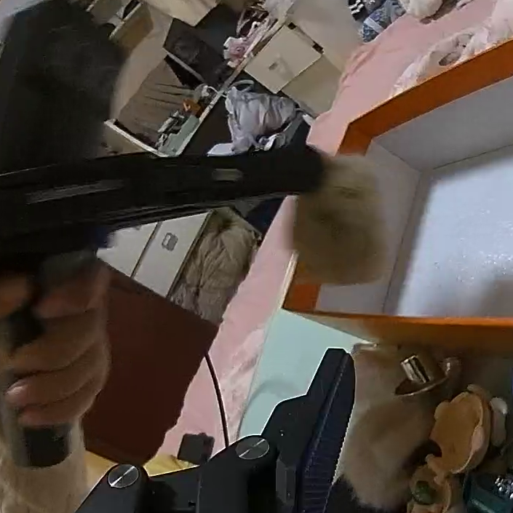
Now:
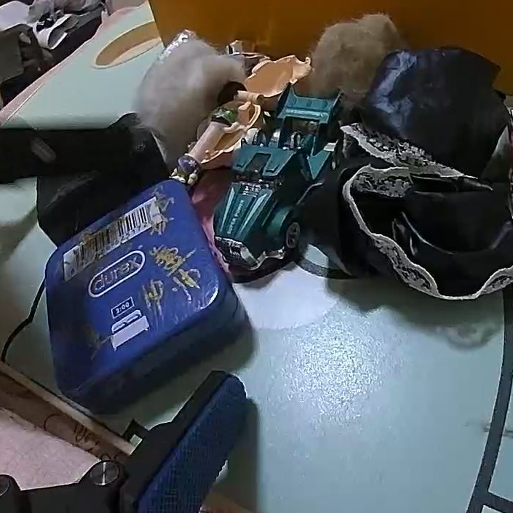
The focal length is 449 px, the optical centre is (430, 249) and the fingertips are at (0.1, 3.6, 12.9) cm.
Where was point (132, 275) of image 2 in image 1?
out of view
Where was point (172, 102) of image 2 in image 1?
[378, 482]
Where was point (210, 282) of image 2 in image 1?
out of view
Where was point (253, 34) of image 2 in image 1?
[428, 345]
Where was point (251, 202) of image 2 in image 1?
out of view
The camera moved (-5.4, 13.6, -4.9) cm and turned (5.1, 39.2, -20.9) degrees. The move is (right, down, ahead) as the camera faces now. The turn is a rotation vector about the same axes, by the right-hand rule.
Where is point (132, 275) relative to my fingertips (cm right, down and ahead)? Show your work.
In image 1: out of view, so can't triangulate
Depth by eye: about 11.0 cm
Right of the camera: about -8.7 cm
Down from the camera: about 0.8 cm
From the fingertips = (right, down, depth) - fingertips = (-8.7, 0.8, 11.0) - (0.1, 3.6, 12.9) = (-8.8, -2.8, -1.9) cm
Between the fingers? no
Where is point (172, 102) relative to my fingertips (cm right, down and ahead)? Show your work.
In image 1: (378, 482)
Lens distortion: too large to triangulate
Depth by eye: about 14.8 cm
Right of the camera: about -10.1 cm
Down from the camera: about -5.8 cm
From the fingertips = (right, down, depth) - fingertips = (-10.1, -5.8, 14.8) - (0.1, 3.6, 12.9) = (-10.2, -9.4, 1.9) cm
Between the fingers? no
